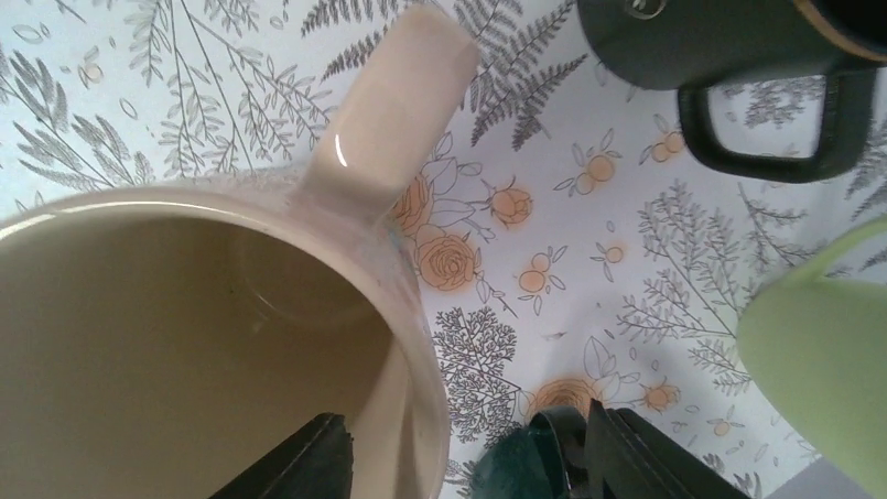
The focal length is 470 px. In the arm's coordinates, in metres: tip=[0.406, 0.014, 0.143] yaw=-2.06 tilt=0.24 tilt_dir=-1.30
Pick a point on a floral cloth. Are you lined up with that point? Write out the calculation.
Floral cloth: pixel (595, 250)
Where the gripper would land: (432, 265)
Gap right in the image ≈ 0.080 m
Gap up in the image ≈ 0.004 m
Image right, in the arm's axes = (cos(yaw), sin(yaw)) = (cos(-2.06), sin(-2.06)) = (-0.470, -0.883)
Image up, in the arm's axes = (-sin(yaw), cos(yaw)) = (0.883, -0.470)
Move = gap right × image right + gap up × image up = 0.080 × (-0.470, -0.883) + 0.004 × (0.883, -0.470) = (-0.034, -0.073) m
Goal = tip + move = (0.406, 0.014) + (-0.034, -0.073) = (0.372, -0.059) m
Length of the move = √((-0.034)² + (-0.073)²) = 0.081 m
Lined up (within 0.02 m)? 0.081 ≥ 0.02, so no
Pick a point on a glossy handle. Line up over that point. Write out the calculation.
Glossy handle: pixel (403, 98)
Where the gripper would land: (432, 265)
Gap right in the image ≈ -0.011 m
Gap up in the image ≈ 0.065 m
Image right, in the arm's axes = (cos(yaw), sin(yaw)) = (cos(-2.06), sin(-2.06)) = (-0.470, -0.883)
Image up, in the arm's axes = (-sin(yaw), cos(yaw)) = (0.883, -0.470)
Move = gap right × image right + gap up × image up = -0.011 × (-0.470, -0.883) + 0.065 × (0.883, -0.470) = (0.063, -0.021) m
Goal = tip + move = (0.406, 0.014) + (0.063, -0.021) = (0.469, -0.007) m
Length of the move = √(0.063² + (-0.021)²) = 0.066 m
Lined up before moving (within 0.02 m)? 0.066 ≥ 0.02, so no
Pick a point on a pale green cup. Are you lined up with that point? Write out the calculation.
Pale green cup: pixel (835, 335)
Where the gripper would land: (432, 265)
Gap right in the image ≈ 0.162 m
Gap up in the image ≈ -0.023 m
Image right, in the arm's axes = (cos(yaw), sin(yaw)) = (cos(-2.06), sin(-2.06)) = (-0.470, -0.883)
Image up, in the arm's axes = (-sin(yaw), cos(yaw)) = (0.883, -0.470)
Move = gap right × image right + gap up × image up = 0.162 × (-0.470, -0.883) + (-0.023) × (0.883, -0.470) = (-0.096, -0.132) m
Goal = tip + move = (0.406, 0.014) + (-0.096, -0.132) = (0.310, -0.118) m
Length of the move = √((-0.096)² + (-0.132)²) = 0.163 m
Lined up (within 0.02 m)? 0.163 ≥ 0.02, so no
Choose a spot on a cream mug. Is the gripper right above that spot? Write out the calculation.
Cream mug: pixel (212, 318)
Where the gripper would land: (432, 265)
Gap right in the image ≈ -0.084 m
Gap up in the image ≈ -0.004 m
Image right, in the arm's axes = (cos(yaw), sin(yaw)) = (cos(-2.06), sin(-2.06)) = (-0.470, -0.883)
Image up, in the arm's axes = (-sin(yaw), cos(yaw)) = (0.883, -0.470)
Move = gap right × image right + gap up × image up = -0.084 × (-0.470, -0.883) + (-0.004) × (0.883, -0.470) = (0.036, 0.076) m
Goal = tip + move = (0.406, 0.014) + (0.036, 0.076) = (0.442, 0.090) m
Length of the move = √(0.036² + 0.076²) = 0.084 m
Lined up (within 0.02 m)? 0.084 ≥ 0.02, so no
